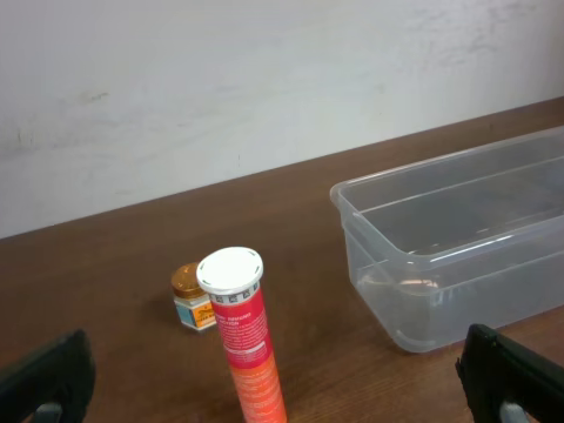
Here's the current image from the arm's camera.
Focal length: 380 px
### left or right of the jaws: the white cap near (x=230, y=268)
Left, judging by the image.

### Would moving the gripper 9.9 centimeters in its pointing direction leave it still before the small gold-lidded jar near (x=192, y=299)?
Yes.

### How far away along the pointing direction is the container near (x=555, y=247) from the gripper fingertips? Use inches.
Close to 6.3 inches.

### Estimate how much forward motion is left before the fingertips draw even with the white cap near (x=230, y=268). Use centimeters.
8.3 centimeters ahead.

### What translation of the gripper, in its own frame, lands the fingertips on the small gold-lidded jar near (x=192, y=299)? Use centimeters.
The gripper should go 7.7 centimeters to the left, 14.1 centimeters down and 19.3 centimeters forward.

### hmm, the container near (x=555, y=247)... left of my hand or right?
Right, I think.

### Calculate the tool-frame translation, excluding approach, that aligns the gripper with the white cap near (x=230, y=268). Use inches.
The in-plane displacement from the gripper axis to the white cap near (x=230, y=268) amounts to 0.9 inches to the left and 1.3 inches down.

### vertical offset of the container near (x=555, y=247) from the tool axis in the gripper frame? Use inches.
The up/down move of the end effector in its own frame that lines it up with the container near (x=555, y=247) is 2.7 inches down.

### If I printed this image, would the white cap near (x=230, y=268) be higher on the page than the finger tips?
Yes.

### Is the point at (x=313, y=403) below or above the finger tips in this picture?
The point at (x=313, y=403) appears below the finger tips in the picture.

